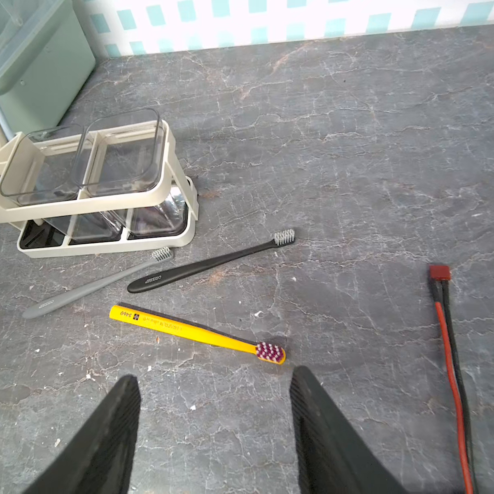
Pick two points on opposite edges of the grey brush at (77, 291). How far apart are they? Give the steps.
Real span ≈ 18.3 cm
Edge pixels: (22, 316), (171, 251)
Span in pixels = √((171 − 22)² + (316 − 251)²) = 163 px
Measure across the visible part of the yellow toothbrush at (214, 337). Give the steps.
Real span ≈ 17.6 cm
Edge pixels: (110, 310), (285, 356)
Span in pixels = √((285 − 110)² + (356 − 310)²) = 181 px
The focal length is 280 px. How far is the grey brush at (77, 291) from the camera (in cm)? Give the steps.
Distance from the camera = focal length × real span / span in pixels = 280 × 18.3 / 163 = 31.4 cm
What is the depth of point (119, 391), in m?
0.083
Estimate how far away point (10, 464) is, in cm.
25.3
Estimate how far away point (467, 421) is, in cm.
18.7
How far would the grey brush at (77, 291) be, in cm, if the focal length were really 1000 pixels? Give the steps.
Distance from the camera = focal length × real span / span in pixels = 1000 × 18.3 / 163 = 112.3 cm
